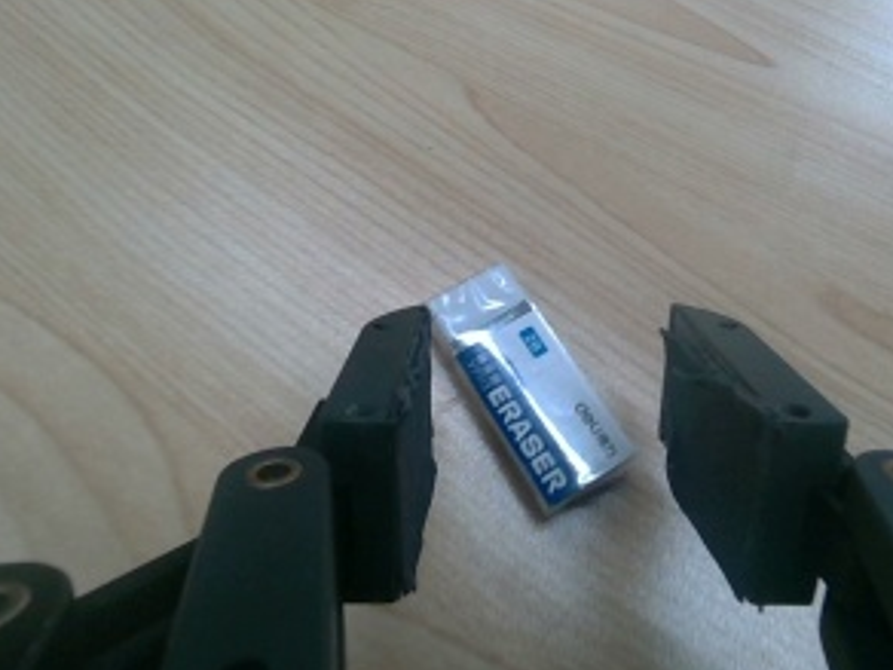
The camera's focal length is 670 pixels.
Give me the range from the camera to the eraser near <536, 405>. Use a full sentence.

Measured from the camera, the eraser near <536, 405> is 11.3 centimetres away.

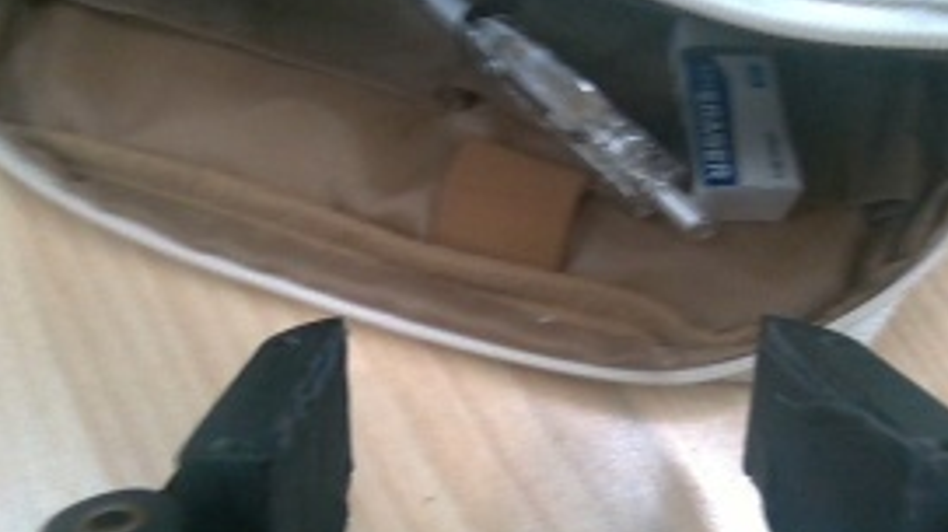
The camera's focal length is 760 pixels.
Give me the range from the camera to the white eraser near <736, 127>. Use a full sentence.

Measured from the camera, the white eraser near <736, 127> is 13.7 centimetres away.

